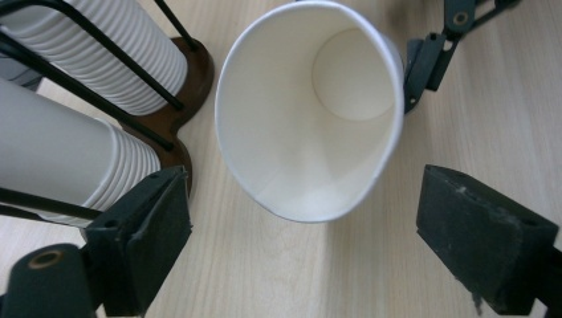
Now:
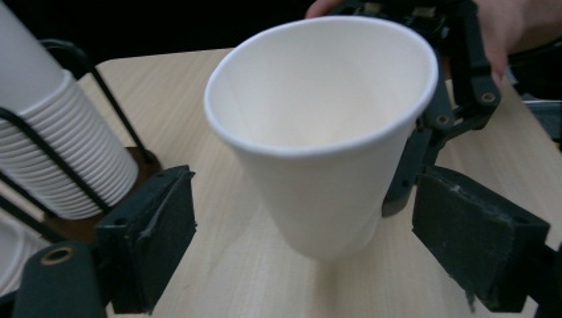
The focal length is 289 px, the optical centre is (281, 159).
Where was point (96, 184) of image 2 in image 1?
[155, 75]
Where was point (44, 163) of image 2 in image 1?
[104, 58]
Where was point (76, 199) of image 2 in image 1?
[141, 93]
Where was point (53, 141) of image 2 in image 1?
[105, 30]
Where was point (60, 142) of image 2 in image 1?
[111, 31]
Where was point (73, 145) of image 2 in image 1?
[123, 34]
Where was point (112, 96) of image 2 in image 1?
out of view
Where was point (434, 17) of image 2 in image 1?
out of view
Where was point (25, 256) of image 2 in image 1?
[121, 145]
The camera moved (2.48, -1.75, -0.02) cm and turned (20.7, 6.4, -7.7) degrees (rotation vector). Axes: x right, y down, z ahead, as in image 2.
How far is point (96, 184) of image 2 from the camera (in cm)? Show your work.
Match in image 1: (155, 75)
Lens distortion: small
Corrected for the turn = (155, 75) rotated by (-20.7, -6.4, 7.7) degrees = (127, 162)
Parallax in x = 127 - 96 = 31 px
Pixels from centre = 127 - 281 = -154 px
Depth = (focal length * move right - pixels from centre * move ahead) / parallax = (289 * 2.48 - (-154) * (-0.02)) / 31 = (716.72 - 3.08) / 31 = 713.64 / 31 = 23.0 cm
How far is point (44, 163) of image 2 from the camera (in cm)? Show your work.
Match in image 1: (104, 58)
Lens distortion: small
Corrected for the turn = (104, 58) rotated by (-20.7, -6.4, 7.7) degrees = (80, 138)
Parallax in x = 80 - 44 = 36 px
Pixels from centre = 80 - 281 = -201 px
Depth = (focal length * move right - pixels from centre * move ahead) / parallax = (289 * 2.48 - (-201) * (-0.02)) / 36 = (716.72 - 4.02) / 36 = 712.7 / 36 = 19.8 cm
